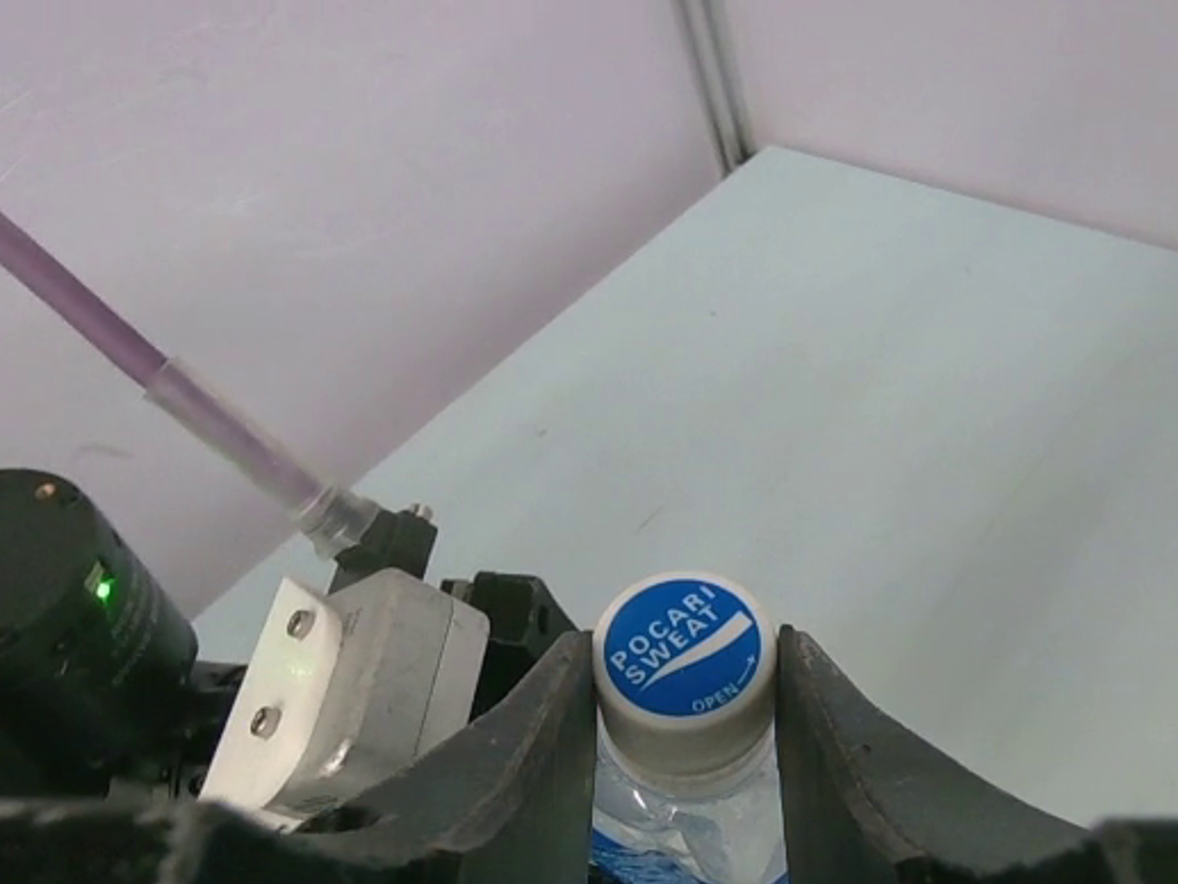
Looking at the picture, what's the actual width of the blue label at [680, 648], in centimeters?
Roughly 2.3cm.
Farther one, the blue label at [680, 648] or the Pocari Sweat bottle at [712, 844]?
The Pocari Sweat bottle is further away.
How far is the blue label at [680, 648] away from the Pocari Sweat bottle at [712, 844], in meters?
Close to 0.065m.
